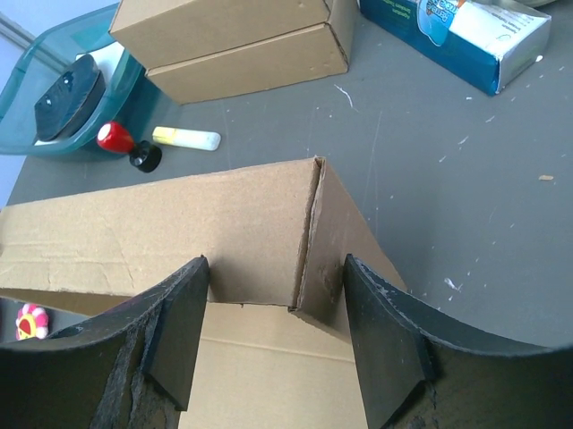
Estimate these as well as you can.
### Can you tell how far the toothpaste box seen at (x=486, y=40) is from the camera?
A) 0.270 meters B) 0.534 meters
A

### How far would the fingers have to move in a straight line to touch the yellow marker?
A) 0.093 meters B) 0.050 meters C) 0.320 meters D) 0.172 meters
C

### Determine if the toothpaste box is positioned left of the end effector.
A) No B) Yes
A

